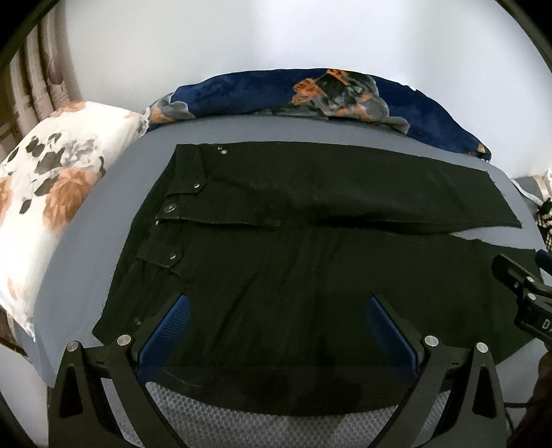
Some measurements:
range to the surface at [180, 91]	42.0 cm
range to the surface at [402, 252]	21.7 cm
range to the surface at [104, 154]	34.6 cm
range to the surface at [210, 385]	13.9 cm
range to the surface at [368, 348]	15.7 cm
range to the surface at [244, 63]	41.3 cm
